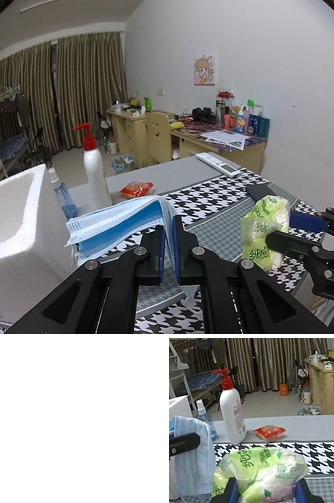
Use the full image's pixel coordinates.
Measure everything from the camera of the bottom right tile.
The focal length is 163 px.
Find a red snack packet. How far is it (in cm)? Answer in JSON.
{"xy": [271, 432], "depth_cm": 42.0}
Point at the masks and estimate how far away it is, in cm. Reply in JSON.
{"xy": [192, 456], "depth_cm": 17.0}
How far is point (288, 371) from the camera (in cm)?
351.4
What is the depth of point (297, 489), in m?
0.108
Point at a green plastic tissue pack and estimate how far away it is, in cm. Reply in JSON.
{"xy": [261, 469], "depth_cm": 11.7}
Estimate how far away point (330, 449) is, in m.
0.368
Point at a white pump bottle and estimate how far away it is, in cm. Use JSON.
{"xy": [232, 413], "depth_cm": 39.1}
